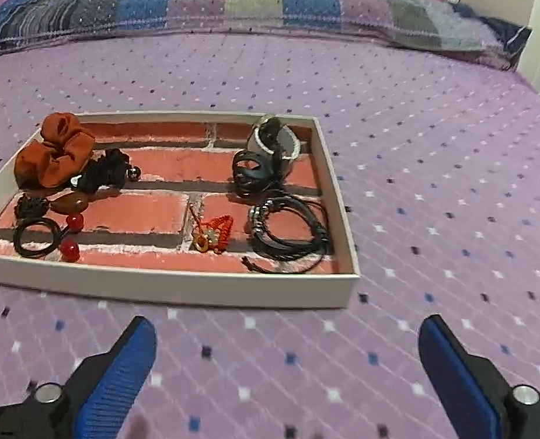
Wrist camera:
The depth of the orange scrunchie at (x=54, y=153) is 13.0 in.
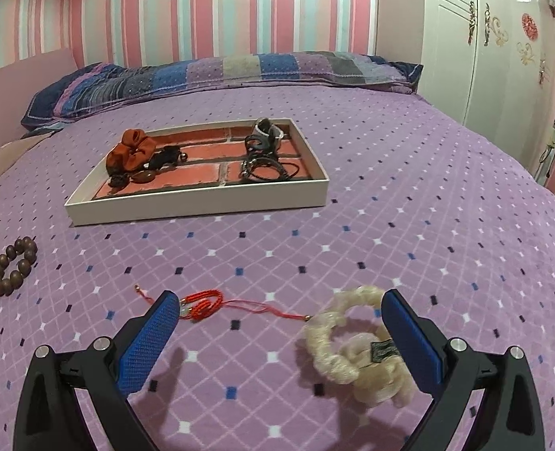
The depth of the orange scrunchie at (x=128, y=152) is 12.9 in.
